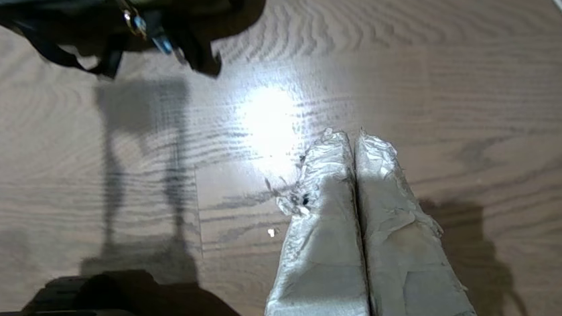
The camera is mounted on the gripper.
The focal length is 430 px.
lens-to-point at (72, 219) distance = 0.62 metres.
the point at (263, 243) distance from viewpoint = 0.58 metres.
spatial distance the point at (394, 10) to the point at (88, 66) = 0.42 metres.
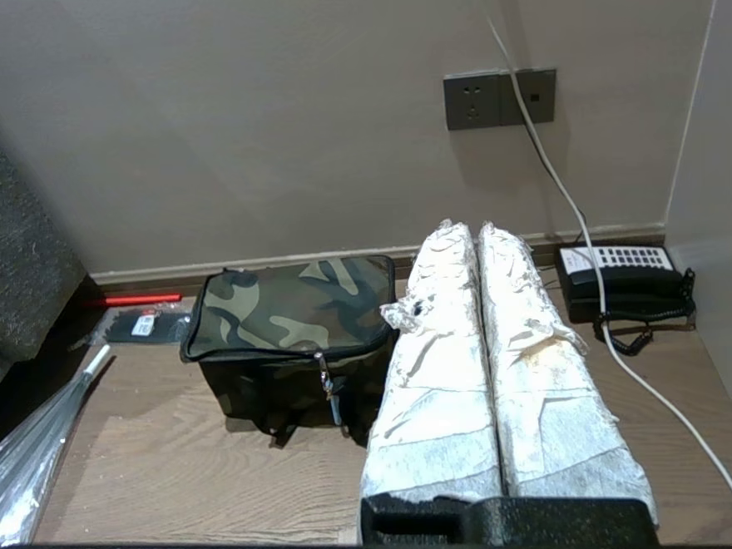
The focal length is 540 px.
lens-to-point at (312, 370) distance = 0.79 metres.
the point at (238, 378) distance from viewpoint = 0.82 metres.
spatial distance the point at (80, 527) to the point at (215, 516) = 0.21 metres.
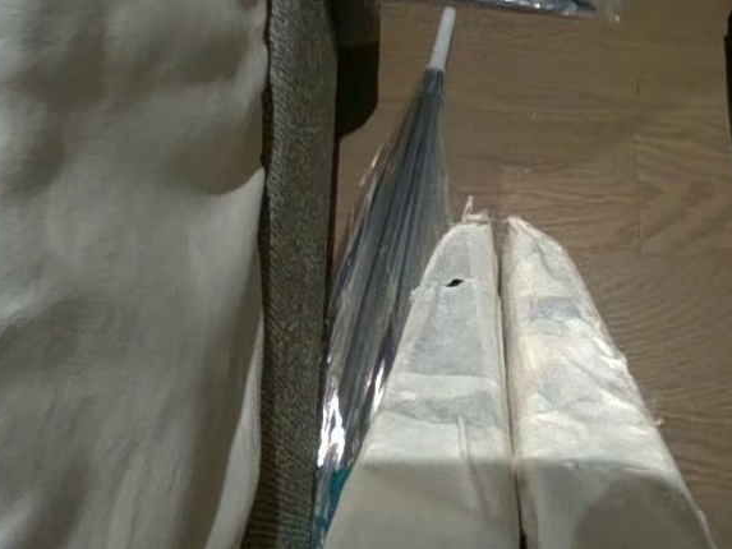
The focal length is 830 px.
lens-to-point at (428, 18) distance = 0.77 metres.
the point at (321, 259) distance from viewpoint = 0.55 metres.
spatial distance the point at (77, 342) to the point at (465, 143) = 0.59 metres.
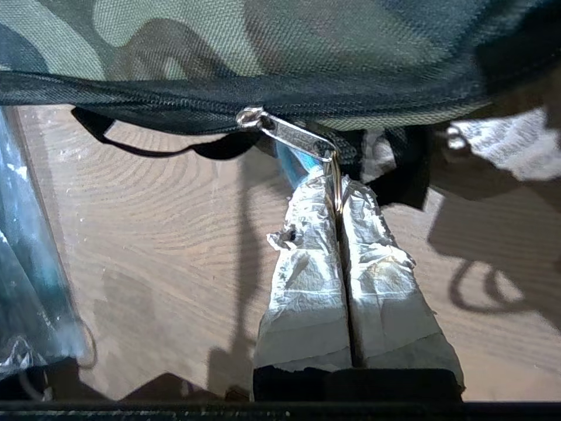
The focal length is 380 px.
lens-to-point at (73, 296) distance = 0.55 metres.
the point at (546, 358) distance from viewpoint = 0.24 metres.
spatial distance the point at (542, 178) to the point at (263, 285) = 0.24 metres.
